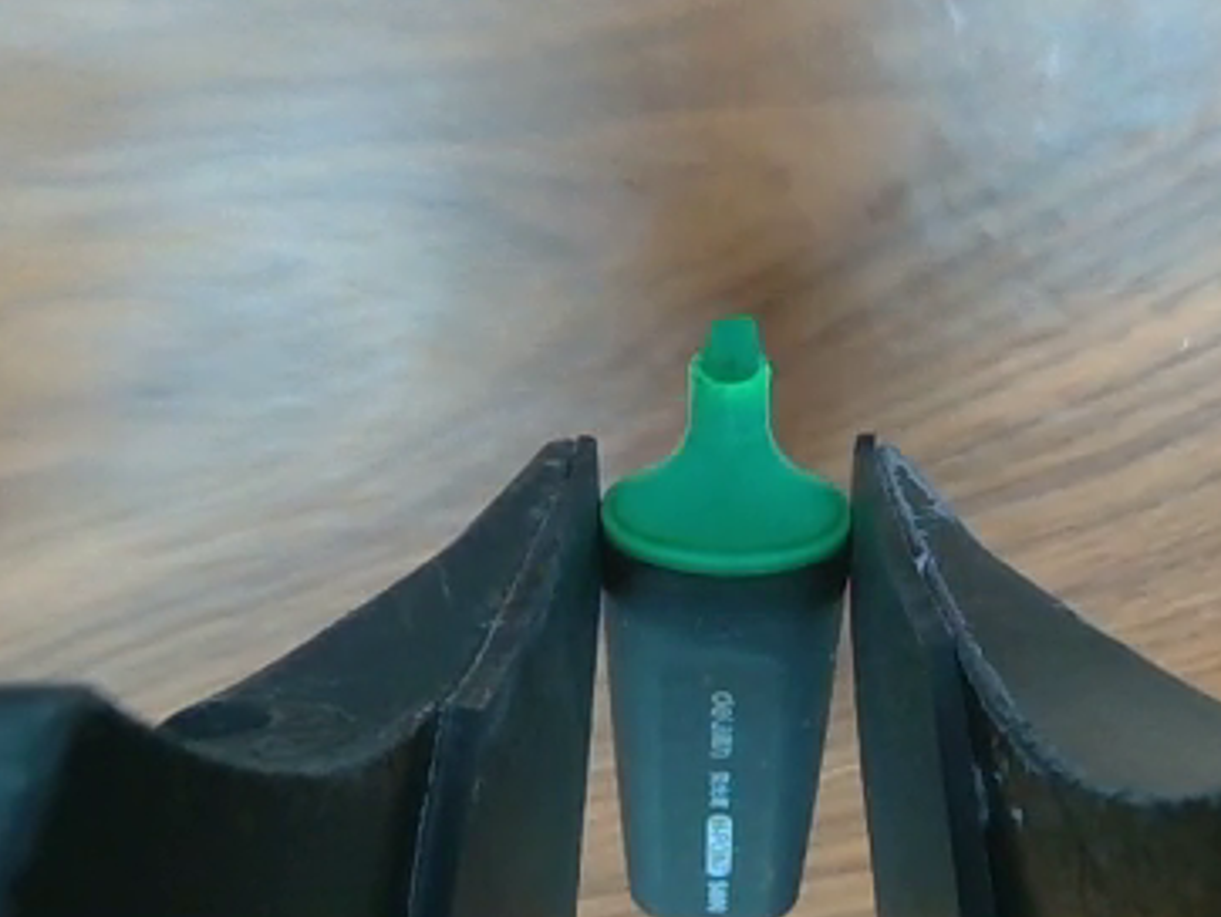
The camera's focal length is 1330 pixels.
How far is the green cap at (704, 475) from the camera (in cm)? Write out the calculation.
Real span ≈ 1.9 cm
Edges: (606, 526), (774, 439)
Span in pixels = √((774 − 606)² + (526 − 439)²) = 189 px
Distance = focal length × real span ÷ span in pixels = 1330 × 1.9 ÷ 189 = 13.4 cm
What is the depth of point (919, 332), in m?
0.18
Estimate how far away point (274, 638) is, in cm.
20.0
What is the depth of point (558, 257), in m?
0.17
